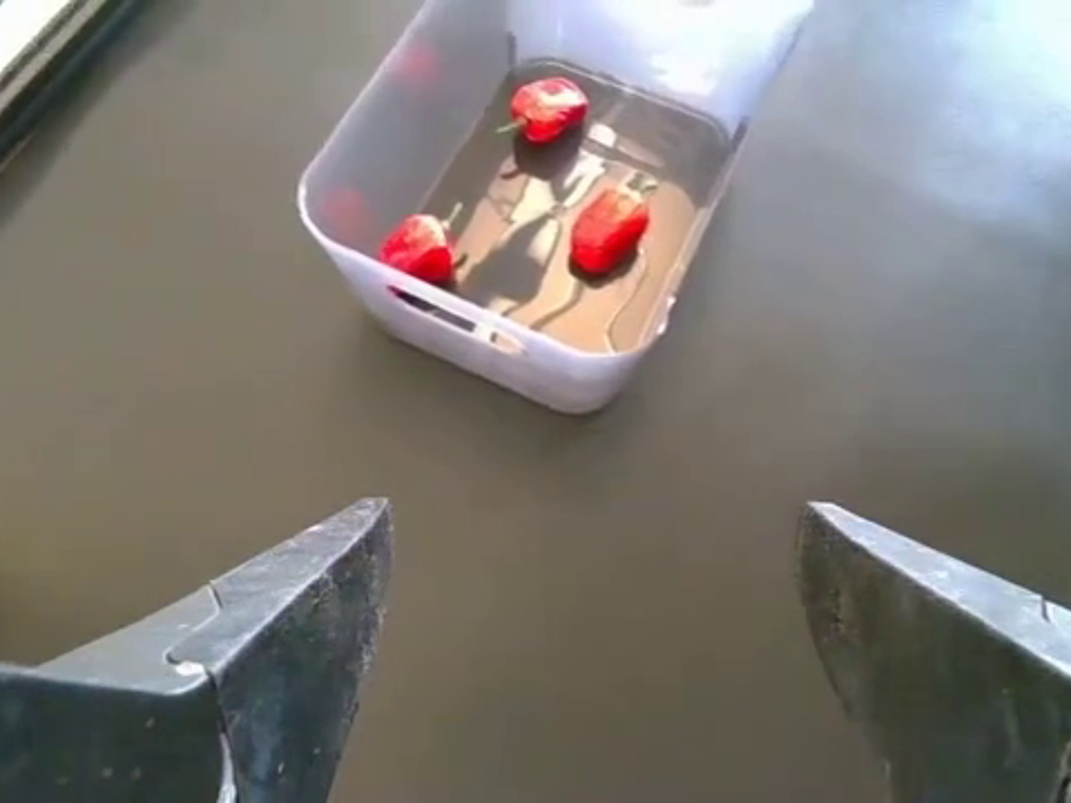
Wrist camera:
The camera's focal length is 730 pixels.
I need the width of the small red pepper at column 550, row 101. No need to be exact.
approx. 0.03 metres
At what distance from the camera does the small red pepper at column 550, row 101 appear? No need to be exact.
approx. 0.34 metres
